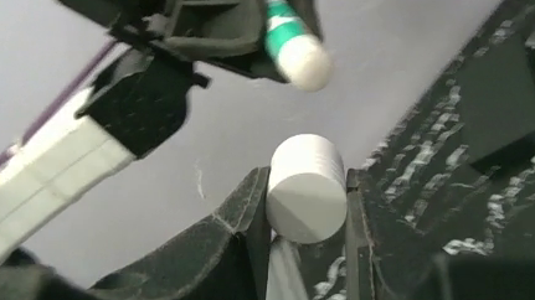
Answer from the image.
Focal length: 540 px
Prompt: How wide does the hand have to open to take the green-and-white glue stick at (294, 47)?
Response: 1.9 centimetres.

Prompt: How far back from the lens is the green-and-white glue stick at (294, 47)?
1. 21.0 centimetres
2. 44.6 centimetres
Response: 1.

